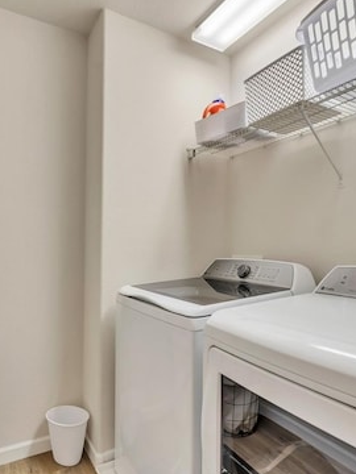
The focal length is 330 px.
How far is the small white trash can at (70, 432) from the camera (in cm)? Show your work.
Edge pixels: (67, 404), (67, 467)
Physical size ≈ 33.7 cm
Apparent size = 467 - 404 = 63 px
Depth = focal length × physical size / apparent size = 330 × 33.7 / 63 = 176.5 cm
